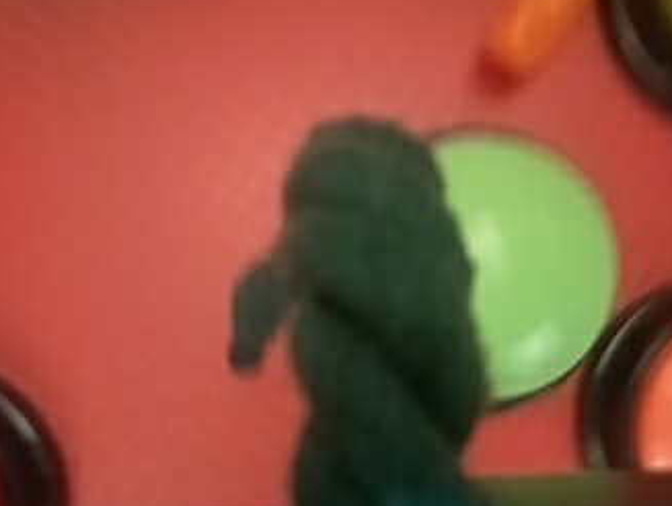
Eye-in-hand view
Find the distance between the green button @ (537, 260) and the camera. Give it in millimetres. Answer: Approximately 180 mm.
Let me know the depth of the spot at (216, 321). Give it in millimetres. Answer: It's 216 mm away.
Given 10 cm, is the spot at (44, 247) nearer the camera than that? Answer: No
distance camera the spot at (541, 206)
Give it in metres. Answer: About 0.18 m from the camera.
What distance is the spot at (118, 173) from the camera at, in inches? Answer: 9 in, roughly.
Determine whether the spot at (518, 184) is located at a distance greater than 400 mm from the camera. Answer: No
